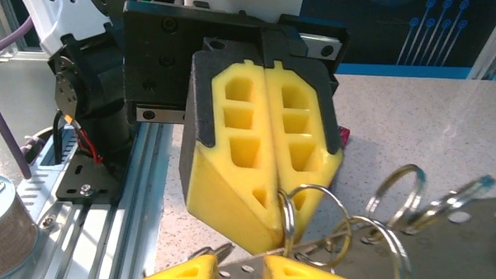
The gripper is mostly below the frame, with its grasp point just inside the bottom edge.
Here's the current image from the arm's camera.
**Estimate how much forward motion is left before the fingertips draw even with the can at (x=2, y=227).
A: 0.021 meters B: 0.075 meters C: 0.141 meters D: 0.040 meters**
C

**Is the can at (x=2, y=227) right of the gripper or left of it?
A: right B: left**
B

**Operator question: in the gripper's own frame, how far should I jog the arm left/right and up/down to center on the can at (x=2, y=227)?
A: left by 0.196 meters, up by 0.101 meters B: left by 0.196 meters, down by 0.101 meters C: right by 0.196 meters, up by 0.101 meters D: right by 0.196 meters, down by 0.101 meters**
B

